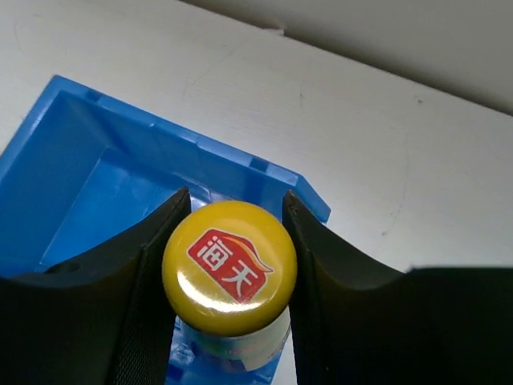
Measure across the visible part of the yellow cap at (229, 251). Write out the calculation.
Physical size ≈ 3.4 cm
Edges: (229, 201), (229, 335)
Apparent size = 335 - 201 = 134 px
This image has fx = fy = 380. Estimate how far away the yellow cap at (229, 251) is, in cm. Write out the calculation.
Distance from the camera = focal length * physical size / apparent size = 380 * 3.4 / 134 = 9.6 cm
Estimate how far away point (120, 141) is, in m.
0.35
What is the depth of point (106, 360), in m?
0.07
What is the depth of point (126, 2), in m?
0.45
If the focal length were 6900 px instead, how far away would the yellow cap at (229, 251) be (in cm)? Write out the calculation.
Distance from the camera = focal length * physical size / apparent size = 6900 * 3.4 / 134 = 175.1 cm
